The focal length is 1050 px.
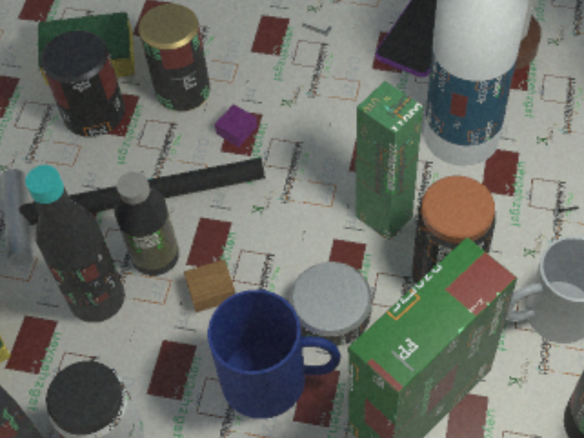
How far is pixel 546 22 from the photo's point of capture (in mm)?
1294

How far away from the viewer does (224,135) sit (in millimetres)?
1219

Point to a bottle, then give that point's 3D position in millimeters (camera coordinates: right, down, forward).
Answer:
(75,249), at (-202, 29, 990)

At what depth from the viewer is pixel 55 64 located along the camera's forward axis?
115.3cm

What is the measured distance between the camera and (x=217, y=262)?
43.86 inches

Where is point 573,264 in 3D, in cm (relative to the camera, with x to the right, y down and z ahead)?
(29.0, 4.7, 106.8)

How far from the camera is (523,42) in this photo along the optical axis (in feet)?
4.052

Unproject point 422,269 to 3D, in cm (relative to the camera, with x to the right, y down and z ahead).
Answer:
(13.3, 5.1, 106.1)

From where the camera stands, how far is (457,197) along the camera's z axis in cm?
100.1

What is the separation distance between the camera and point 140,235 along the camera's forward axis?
106.2 centimetres

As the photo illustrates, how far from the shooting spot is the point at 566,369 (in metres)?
1.058

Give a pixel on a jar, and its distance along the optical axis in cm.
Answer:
[95,415], 93.8 cm

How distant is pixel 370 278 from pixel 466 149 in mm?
184
